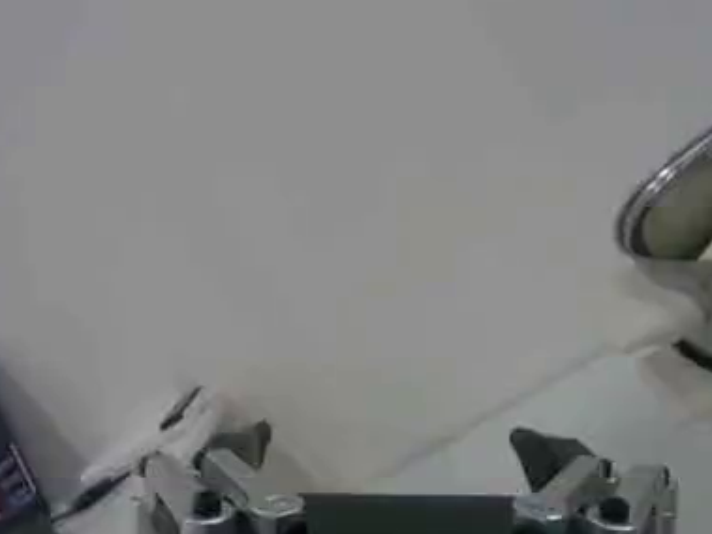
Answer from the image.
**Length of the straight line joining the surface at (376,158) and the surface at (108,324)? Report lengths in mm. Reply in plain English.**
Approximately 412 millimeters.

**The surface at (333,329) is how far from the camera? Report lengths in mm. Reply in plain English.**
It's about 769 millimeters away.

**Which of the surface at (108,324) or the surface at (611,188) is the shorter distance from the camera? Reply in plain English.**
Should be the surface at (611,188).

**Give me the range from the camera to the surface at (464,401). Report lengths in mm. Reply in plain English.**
The camera is 767 millimeters from the surface at (464,401).

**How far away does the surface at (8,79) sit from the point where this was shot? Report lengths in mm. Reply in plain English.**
The depth is 755 millimeters.

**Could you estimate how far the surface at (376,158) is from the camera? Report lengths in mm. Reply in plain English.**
That's 713 millimeters.

